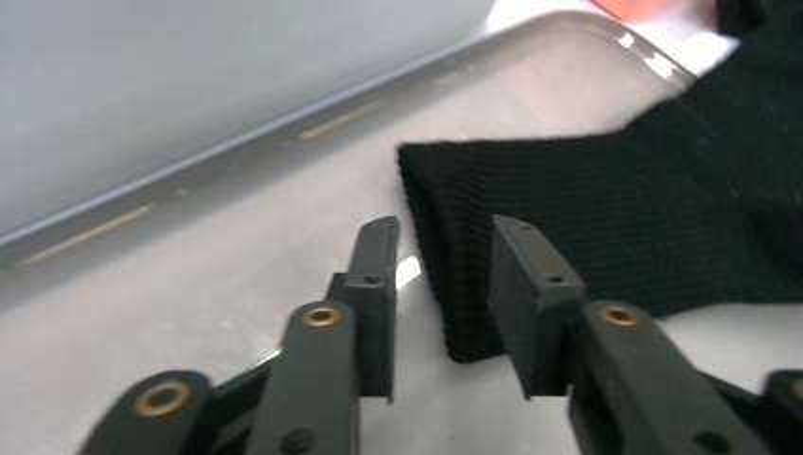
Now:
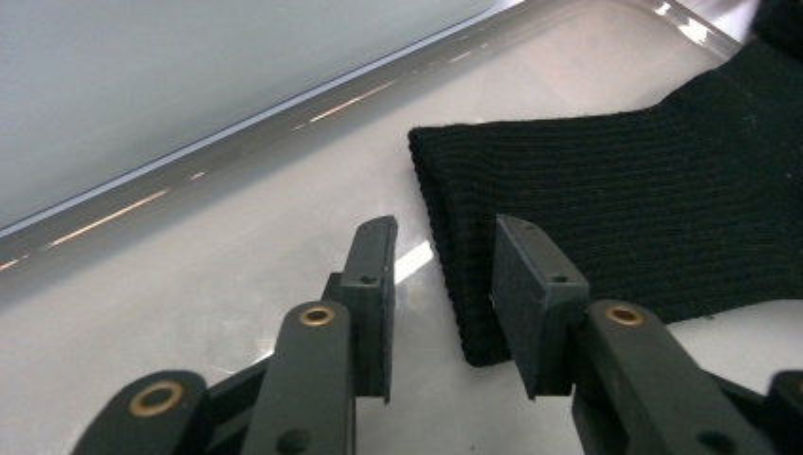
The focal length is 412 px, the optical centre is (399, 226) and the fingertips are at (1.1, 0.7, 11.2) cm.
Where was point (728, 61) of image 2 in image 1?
[685, 92]
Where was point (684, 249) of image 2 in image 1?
[644, 258]
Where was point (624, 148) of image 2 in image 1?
[591, 167]
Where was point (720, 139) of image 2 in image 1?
[676, 160]
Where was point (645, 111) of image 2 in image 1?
[612, 134]
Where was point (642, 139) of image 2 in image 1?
[608, 159]
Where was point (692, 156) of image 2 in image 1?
[651, 175]
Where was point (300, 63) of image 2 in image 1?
[293, 83]
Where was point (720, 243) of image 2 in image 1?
[674, 253]
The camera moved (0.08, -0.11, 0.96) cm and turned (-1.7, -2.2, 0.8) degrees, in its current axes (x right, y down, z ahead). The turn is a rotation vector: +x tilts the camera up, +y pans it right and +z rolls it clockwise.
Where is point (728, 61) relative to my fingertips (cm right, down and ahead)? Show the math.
Same point in image 1: (685, 92)
Lens distortion: small
Corrected for the turn = (685, 92) rotated by (1.7, 2.2, -0.8) degrees = (710, 70)
Disparity in x = 710 - 728 = -18 px
Pixels from centre = 710 - 399 = 311 px
Depth = (focal length * move right - pixels from centre * move ahead) / disparity = (412 * 0.08 - 311 * 0.96) / (-18) = (32.96 - 298.56) / (-18) = -265.6 / (-18) = 14.8 cm
Right of the camera = (x - centre x) * depth / focal length = (728 - 399) * 14.8 / 412 = 11.8 cm
Down from the camera = (y - centre y) * depth / focal length = (61 - 226) * 14.8 / 412 = -5.9 cm
Offset = (right, down, depth) - fingertips = (11.8, -5.9, 14.8) - (1.1, 0.7, 11.2) = (10.7, -6.6, 3.6) cm
Between the fingers? no
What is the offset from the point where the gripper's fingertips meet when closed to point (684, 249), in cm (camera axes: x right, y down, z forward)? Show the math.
Same point in image 1: (644, 258)
Lens distortion: small, but the point shifts too little to triangulate reliably
Depth by eye: about 10.7 cm
Right of the camera = (x - centre x) * depth / focal length = (684 - 399) * 10.7 / 412 = 7.4 cm
Down from the camera = (y - centre y) * depth / focal length = (249 - 226) * 10.7 / 412 = 0.6 cm
Offset = (right, down, depth) - fingertips = (7.4, 0.6, 10.7) - (1.1, 0.7, 11.2) = (6.3, -0.1, -0.5) cm
Between the fingers? no
